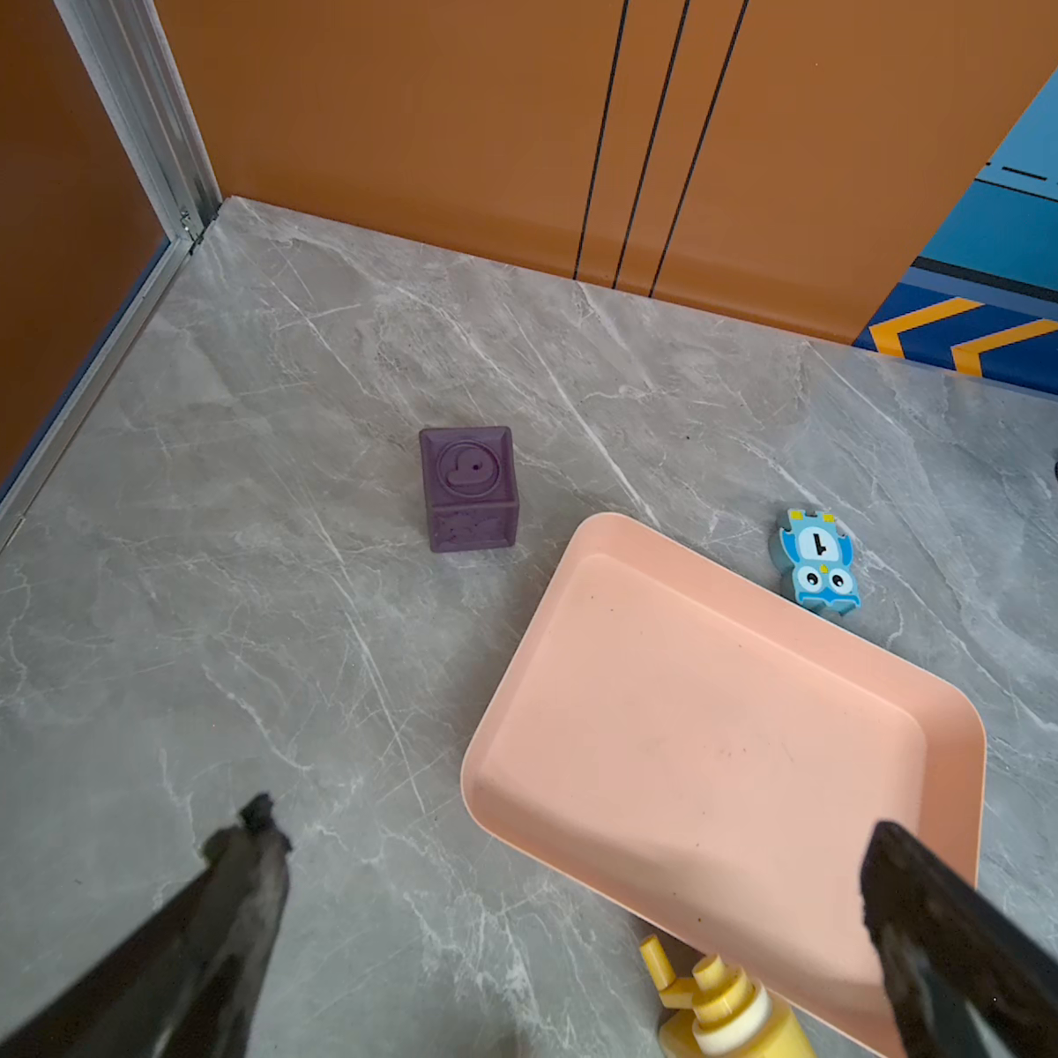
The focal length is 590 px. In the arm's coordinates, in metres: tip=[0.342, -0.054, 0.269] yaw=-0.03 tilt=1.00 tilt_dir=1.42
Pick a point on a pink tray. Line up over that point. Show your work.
Pink tray: at (701, 743)
Spot straight below the gripper: (492, 877)
Error right in the image ≈ 0.120 m
Error up in the image ≈ 0.066 m
Image right, in the arm's axes = (cos(yaw), sin(yaw)) = (cos(-0.03), sin(-0.03)) = (1.000, -0.030)
Image up, in the arm's axes = (-sin(yaw), cos(yaw)) = (0.030, 1.000)
Move = error right × image right + error up × image up = 0.120 × (1.000, -0.030) + 0.066 × (0.030, 1.000) = (0.122, 0.062) m
Goal = tip + move = (0.342, -0.054) + (0.122, 0.062) = (0.464, 0.008) m
Distance to move = √(0.122² + 0.062²) = 0.137 m
Lined up before the move (within 0.02 m)? 0.137 ≥ 0.02, so no
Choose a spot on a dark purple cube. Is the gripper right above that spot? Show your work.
Dark purple cube: at (466, 460)
Spot straight below the gripper: (492, 877)
Error right in the image ≈ -0.033 m
Error up in the image ≈ 0.204 m
Image right, in the arm's axes = (cos(yaw), sin(yaw)) = (cos(-0.03), sin(-0.03)) = (1.000, -0.030)
Image up, in the arm's axes = (-sin(yaw), cos(yaw)) = (0.030, 1.000)
Move = error right × image right + error up × image up = -0.033 × (1.000, -0.030) + 0.204 × (0.030, 1.000) = (-0.027, 0.205) m
Goal = tip + move = (0.342, -0.054) + (-0.027, 0.205) = (0.315, 0.151) m
Distance to move = √((-0.027)² + 0.205²) = 0.207 m
Lined up (within 0.02 m)? 0.207 ≥ 0.02, so no
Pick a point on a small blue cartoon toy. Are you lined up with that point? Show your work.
Small blue cartoon toy: at (813, 548)
Spot straight below the gripper: (492, 877)
Error right in the image ≈ 0.207 m
Error up in the image ≈ 0.185 m
Image right, in the arm's axes = (cos(yaw), sin(yaw)) = (cos(-0.03), sin(-0.03)) = (1.000, -0.030)
Image up, in the arm's axes = (-sin(yaw), cos(yaw)) = (0.030, 1.000)
Move = error right × image right + error up × image up = 0.207 × (1.000, -0.030) + 0.185 × (0.030, 1.000) = (0.213, 0.179) m
Goal = tip + move = (0.342, -0.054) + (0.213, 0.179) = (0.555, 0.125) m
Distance to move = √(0.213² + 0.179²) = 0.278 m
Lined up (within 0.02 m)? 0.278 ≥ 0.02, so no
